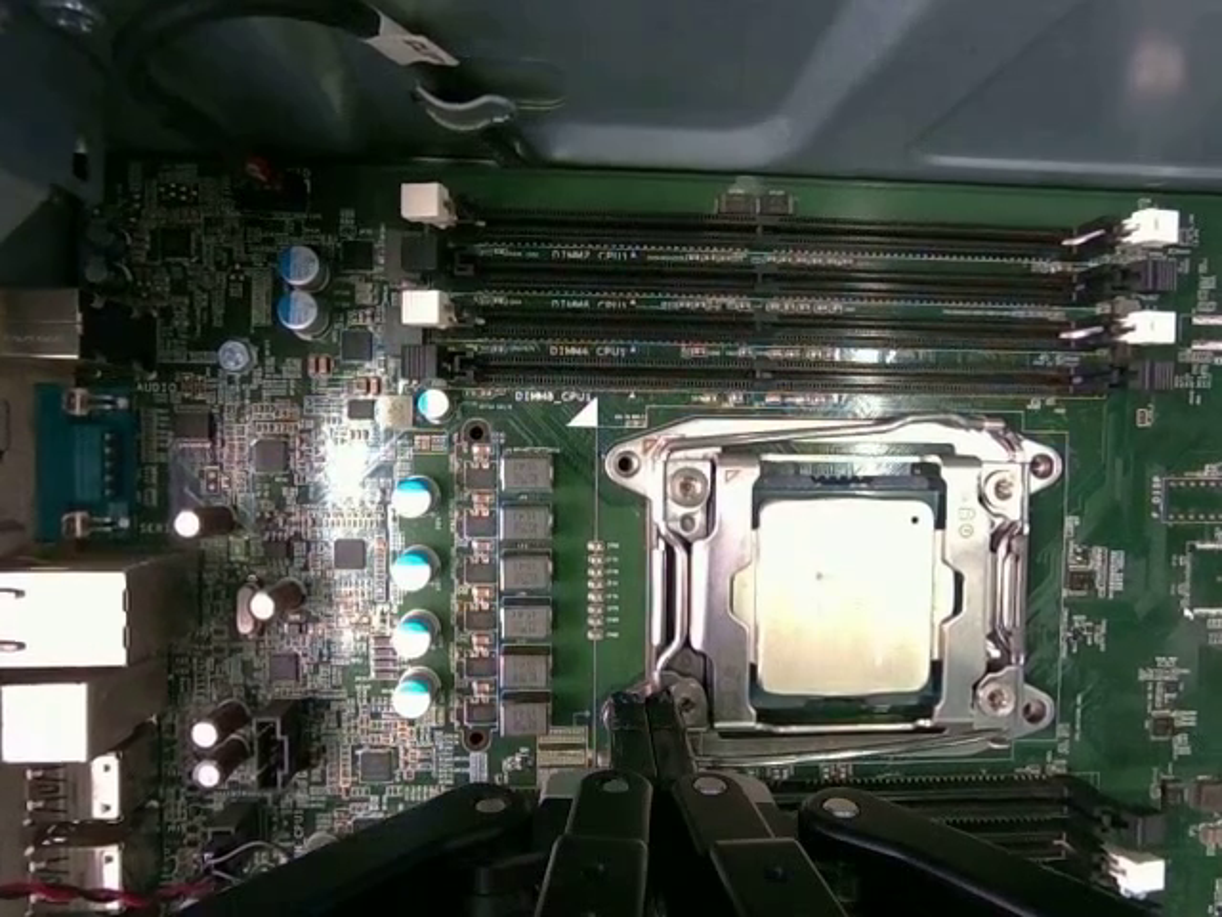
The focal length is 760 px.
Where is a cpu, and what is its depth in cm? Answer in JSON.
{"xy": [844, 598], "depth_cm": 16.3}
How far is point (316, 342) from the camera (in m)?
0.162
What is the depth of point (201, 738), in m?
0.151
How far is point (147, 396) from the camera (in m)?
0.160
